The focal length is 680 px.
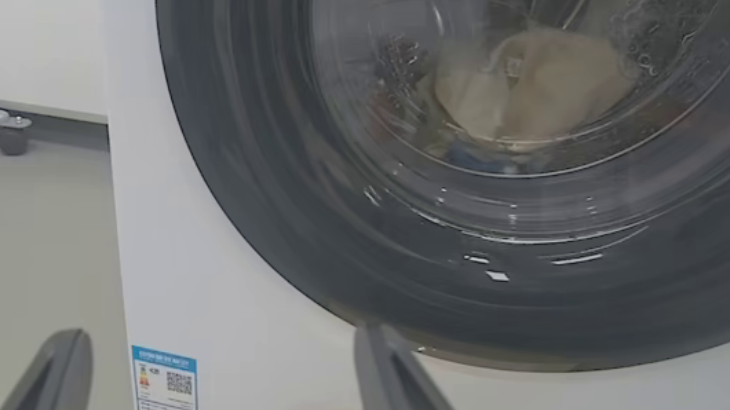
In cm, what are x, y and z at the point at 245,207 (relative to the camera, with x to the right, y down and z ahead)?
(-8.7, 0.1, 49.8)

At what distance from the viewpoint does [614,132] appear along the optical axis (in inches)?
19.97

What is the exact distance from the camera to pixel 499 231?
49.4 cm

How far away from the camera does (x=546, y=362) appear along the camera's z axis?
0.488 meters

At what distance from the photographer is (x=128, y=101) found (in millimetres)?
489

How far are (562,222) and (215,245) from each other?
256 mm

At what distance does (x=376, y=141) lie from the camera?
1.607 feet

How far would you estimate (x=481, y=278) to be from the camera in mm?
479

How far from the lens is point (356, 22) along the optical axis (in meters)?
0.469

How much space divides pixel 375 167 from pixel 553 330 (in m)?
0.162

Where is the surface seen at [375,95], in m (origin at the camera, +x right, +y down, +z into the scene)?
(0.006, -0.074, 0.482)

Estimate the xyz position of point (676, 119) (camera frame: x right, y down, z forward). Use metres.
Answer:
(0.199, -0.054, 0.494)

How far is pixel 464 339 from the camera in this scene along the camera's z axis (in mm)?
496

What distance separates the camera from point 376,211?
1.615ft

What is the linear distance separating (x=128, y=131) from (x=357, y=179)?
178 millimetres

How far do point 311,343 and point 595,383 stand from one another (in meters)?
0.219
